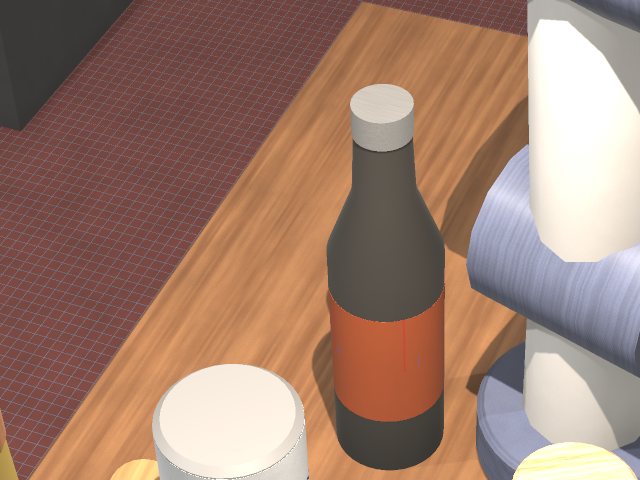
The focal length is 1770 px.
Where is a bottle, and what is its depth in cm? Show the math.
Pixel: (386, 294)
Edge pixels: (328, 277), (444, 277)
Size in the image = 444 - 328 = 116 px
Real size ≈ 5.9 cm
Depth = focal length · real size / size in the image = 1770 · 5.9 / 116 = 90.0 cm
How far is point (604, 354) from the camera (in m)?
0.850
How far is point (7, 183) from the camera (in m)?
2.592
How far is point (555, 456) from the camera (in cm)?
78.9
